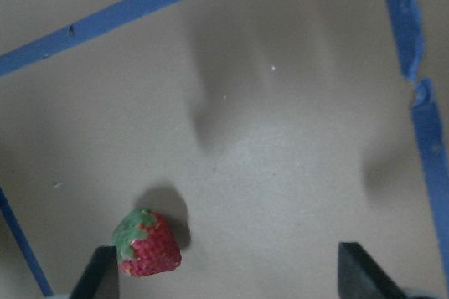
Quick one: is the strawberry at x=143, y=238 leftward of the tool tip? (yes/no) yes
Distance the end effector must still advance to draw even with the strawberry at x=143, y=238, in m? 0.032 meters
